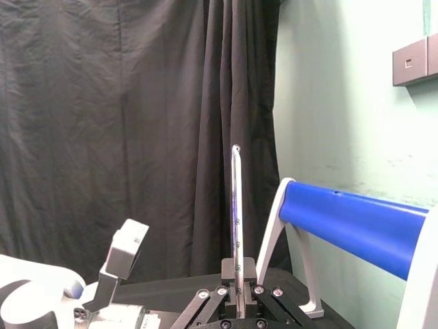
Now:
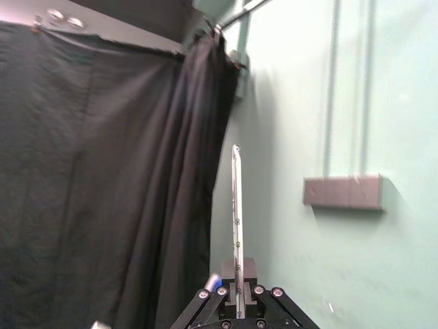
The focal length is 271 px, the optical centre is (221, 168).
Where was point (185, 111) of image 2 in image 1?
[224, 16]
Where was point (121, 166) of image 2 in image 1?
[168, 100]
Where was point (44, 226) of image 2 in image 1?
[110, 173]
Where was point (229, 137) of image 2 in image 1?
[282, 46]
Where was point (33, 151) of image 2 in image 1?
[83, 101]
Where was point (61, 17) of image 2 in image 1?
out of view
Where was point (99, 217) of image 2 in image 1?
[158, 157]
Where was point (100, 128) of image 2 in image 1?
[139, 64]
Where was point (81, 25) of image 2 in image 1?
out of view
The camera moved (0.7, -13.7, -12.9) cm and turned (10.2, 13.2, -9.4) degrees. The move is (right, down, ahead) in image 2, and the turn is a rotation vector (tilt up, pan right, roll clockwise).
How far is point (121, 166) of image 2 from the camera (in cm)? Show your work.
In image 1: (168, 100)
Lens distortion: small
Corrected for the turn = (168, 100) rotated by (-10.2, -13.2, 9.4) degrees = (111, 133)
Parallax in y = 133 − 166 = -33 px
Pixels from centre = 133 − 168 = -35 px
Depth = (focal length × move down − pixels from centre × move ahead) ÷ parallax = (271 × (-13.7) − (-35) × (-12.9)) ÷ (-33) = (-3712.7 − 451.5) ÷ (-33) = -4164.2 ÷ (-33) = 126.2 cm
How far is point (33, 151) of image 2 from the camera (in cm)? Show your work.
In image 1: (83, 101)
Lens distortion: small
Corrected for the turn = (83, 101) rotated by (-10.2, -13.2, 9.4) degrees = (11, 115)
Parallax in y = 115 − 151 = -36 px
Pixels from centre = 115 − 168 = -53 px
Depth = (focal length × move down − pixels from centre × move ahead) ÷ parallax = (271 × (-13.7) − (-53) × (-12.9)) ÷ (-36) = (-3712.7 − 683.7) ÷ (-36) = -4396.4 ÷ (-36) = 122.1 cm
